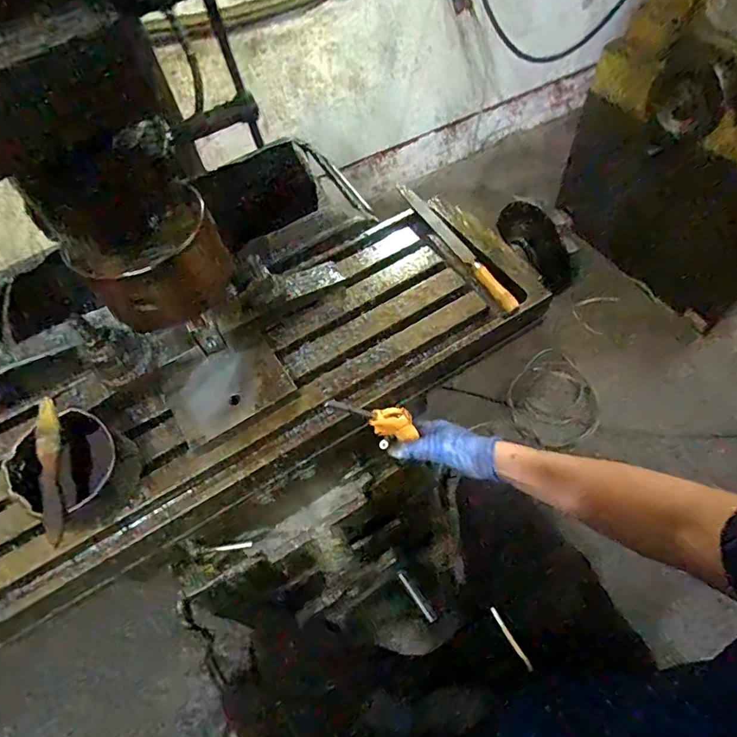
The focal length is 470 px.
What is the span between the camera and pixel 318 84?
159.2cm

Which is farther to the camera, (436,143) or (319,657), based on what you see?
(436,143)

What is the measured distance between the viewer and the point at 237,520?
0.62 metres

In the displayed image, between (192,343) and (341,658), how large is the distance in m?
0.43

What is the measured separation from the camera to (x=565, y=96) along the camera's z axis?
2.10m

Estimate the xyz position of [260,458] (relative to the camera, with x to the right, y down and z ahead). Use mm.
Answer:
(-121, 102, 533)

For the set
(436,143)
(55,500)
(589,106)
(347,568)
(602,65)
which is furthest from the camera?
(436,143)

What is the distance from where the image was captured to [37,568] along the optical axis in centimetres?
47.5

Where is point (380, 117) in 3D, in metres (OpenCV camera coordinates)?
(0.045, -0.938, 1.789)

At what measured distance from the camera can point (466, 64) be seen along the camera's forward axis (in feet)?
5.99

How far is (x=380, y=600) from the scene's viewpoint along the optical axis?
0.61 m

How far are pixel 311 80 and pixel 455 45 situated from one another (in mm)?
578

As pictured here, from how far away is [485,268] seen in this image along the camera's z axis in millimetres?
600

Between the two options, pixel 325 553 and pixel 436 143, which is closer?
pixel 325 553

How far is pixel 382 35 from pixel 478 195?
84.4 cm

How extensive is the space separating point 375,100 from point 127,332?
155.4 centimetres

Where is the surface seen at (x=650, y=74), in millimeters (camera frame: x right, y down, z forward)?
(745, -777, 1253)

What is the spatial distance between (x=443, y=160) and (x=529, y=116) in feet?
1.48

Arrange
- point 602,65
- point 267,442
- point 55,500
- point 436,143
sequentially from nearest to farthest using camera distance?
point 55,500, point 267,442, point 602,65, point 436,143

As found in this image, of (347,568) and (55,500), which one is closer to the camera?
(55,500)

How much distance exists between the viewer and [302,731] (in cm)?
54.1

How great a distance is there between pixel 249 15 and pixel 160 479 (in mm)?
1417

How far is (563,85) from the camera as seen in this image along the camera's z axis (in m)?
2.08
